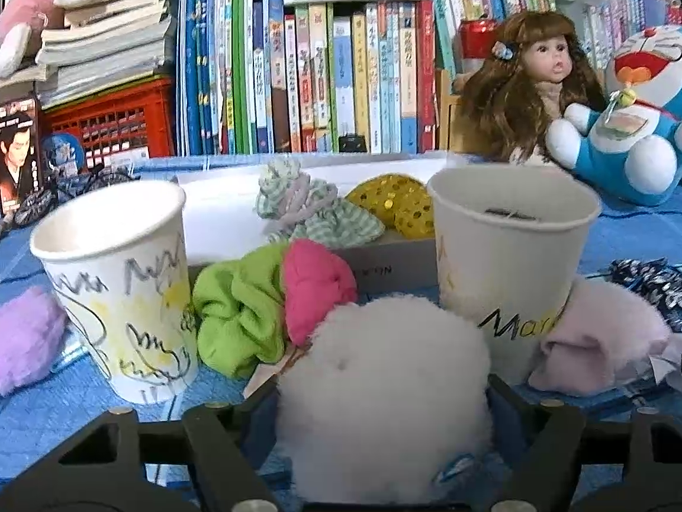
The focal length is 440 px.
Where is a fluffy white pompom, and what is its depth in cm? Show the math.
Position in the image: (384, 383)
Edges: (279, 400), (486, 400)
Span in the image = 486 - 279 = 207 px
True span ~ 6.4 cm
Depth = focal length * true span / span in the image = 440 * 6.4 / 207 = 13.6 cm
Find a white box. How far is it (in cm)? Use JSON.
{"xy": [224, 211], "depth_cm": 39.7}
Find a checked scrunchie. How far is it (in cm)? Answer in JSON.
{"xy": [313, 205], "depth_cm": 29.8}
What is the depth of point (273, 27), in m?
0.513
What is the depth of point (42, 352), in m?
0.173
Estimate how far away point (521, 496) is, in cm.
6.3
